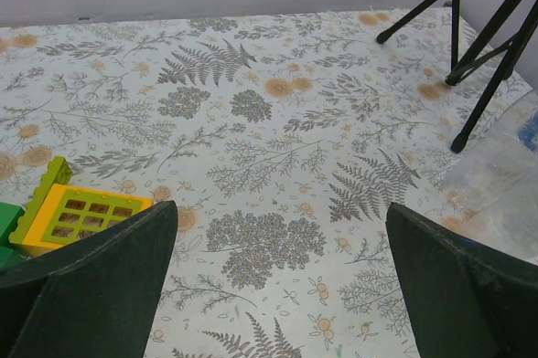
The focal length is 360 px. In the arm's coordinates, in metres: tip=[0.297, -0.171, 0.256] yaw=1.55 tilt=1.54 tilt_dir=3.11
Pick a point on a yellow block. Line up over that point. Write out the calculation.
Yellow block: at (78, 217)
Going straight down, the gripper lands at: (227, 339)
Error right in the picture: about -0.154 m
Error up in the picture: about 0.093 m
Picture right, in the arm's axes = (cos(yaw), sin(yaw)) = (cos(1.55), sin(1.55)) = (0.021, 1.000)
Picture up, in the arm's axes = (-sin(yaw), cos(yaw)) = (-1.000, 0.021)
Move = error right * picture right + error up * picture up = -0.154 * (0.021, 1.000) + 0.093 * (-1.000, 0.021) = (-0.096, -0.152) m
Target = tip + move = (0.297, -0.171) + (-0.096, -0.152) = (0.201, -0.323) m
Length of the move = sqrt((-0.096)^2 + (-0.152)^2) = 0.180 m
Lined up before the move (within 0.02 m)? 0.180 >= 0.02, so no
